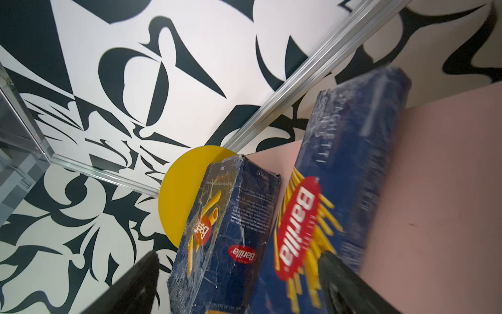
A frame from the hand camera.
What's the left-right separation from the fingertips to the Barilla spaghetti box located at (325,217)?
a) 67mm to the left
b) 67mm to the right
b) 67mm to the right

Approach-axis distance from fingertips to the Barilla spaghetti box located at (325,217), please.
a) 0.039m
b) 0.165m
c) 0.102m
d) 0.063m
a) 0.039m

